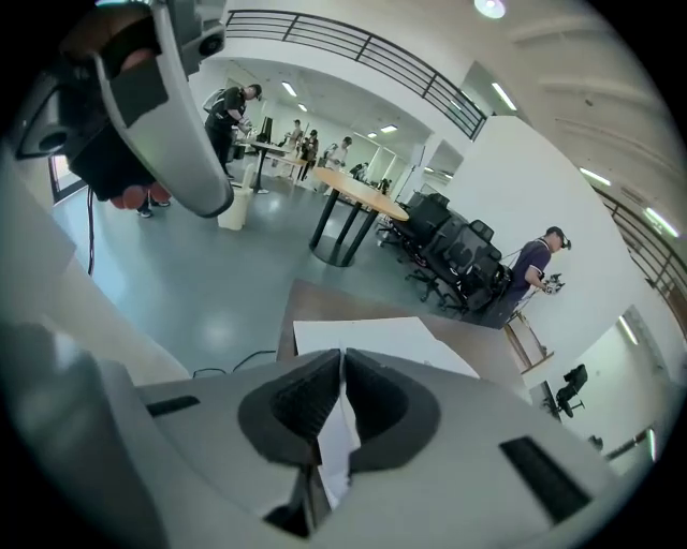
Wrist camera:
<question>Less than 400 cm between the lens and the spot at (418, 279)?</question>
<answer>Yes.</answer>
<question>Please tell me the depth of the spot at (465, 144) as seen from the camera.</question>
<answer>260 cm.</answer>
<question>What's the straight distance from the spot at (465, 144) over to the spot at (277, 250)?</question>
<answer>453 cm.</answer>
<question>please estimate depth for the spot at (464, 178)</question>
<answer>279 cm.</answer>
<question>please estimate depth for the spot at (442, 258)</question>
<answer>213 cm.</answer>
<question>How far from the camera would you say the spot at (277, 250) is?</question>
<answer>153 cm.</answer>
